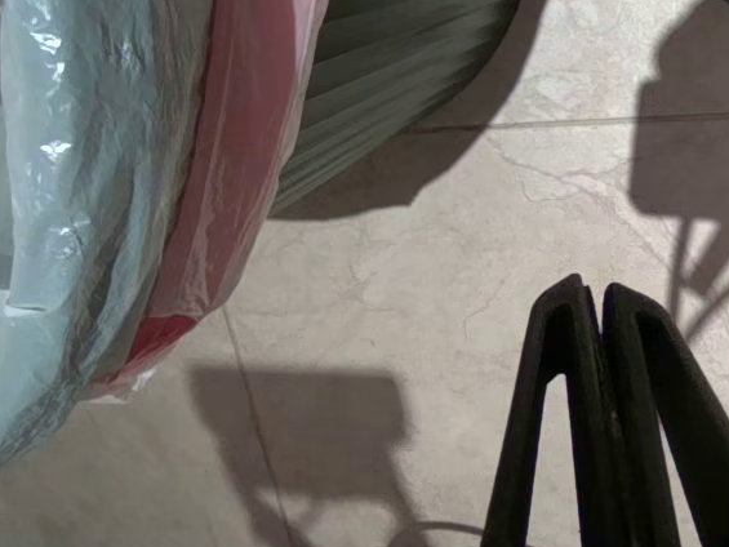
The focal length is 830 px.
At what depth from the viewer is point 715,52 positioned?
333 mm

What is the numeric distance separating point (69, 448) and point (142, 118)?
21.51 inches

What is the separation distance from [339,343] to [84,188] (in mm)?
344

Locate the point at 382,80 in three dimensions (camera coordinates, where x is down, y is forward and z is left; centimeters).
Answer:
(-6.0, 26.8, -0.7)

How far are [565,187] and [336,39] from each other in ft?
0.615

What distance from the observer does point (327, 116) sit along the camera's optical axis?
0.248m

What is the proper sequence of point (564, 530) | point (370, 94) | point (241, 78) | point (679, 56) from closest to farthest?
1. point (241, 78)
2. point (370, 94)
3. point (679, 56)
4. point (564, 530)

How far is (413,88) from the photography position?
297 millimetres

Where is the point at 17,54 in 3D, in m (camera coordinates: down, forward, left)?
(-0.031, 0.135, 0.049)

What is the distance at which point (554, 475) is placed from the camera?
1.475 feet

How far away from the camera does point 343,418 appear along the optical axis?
0.501 meters

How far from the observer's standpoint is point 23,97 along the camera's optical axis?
136 millimetres

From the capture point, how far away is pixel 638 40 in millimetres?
349

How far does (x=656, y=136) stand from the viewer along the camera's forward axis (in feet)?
1.168

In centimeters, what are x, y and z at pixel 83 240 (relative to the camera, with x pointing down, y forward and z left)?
(-0.5, 14.7, 4.4)

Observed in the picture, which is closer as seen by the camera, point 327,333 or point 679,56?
point 679,56

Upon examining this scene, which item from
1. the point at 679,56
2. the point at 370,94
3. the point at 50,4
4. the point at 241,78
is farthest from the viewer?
the point at 679,56

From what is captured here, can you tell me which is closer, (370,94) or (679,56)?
(370,94)

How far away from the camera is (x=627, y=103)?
1.178 feet

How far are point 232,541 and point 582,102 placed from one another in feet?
1.299

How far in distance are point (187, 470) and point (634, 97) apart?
1.286ft

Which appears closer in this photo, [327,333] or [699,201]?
[699,201]

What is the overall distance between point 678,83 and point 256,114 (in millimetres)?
233
